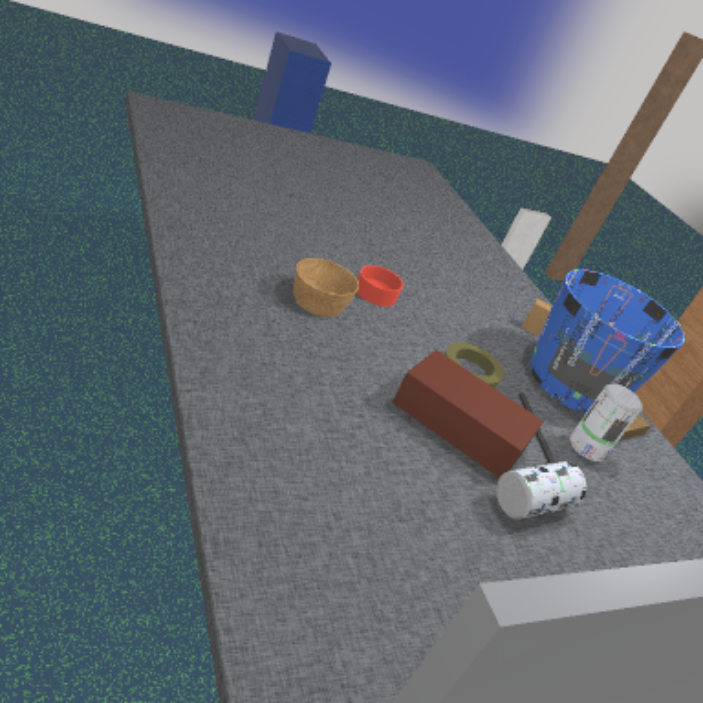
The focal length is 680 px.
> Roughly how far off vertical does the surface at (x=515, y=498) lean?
0°.
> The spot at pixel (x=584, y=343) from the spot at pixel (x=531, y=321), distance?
25.5 cm.
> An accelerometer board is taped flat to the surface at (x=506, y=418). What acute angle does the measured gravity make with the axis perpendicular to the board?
0°.
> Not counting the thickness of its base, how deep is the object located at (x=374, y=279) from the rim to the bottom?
2.9 cm.
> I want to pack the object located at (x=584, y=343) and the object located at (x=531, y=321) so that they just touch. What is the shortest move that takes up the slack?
3.6 cm.
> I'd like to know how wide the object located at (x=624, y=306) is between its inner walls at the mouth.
22.6 cm.
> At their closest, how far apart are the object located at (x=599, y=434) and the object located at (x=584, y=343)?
5.2 cm.
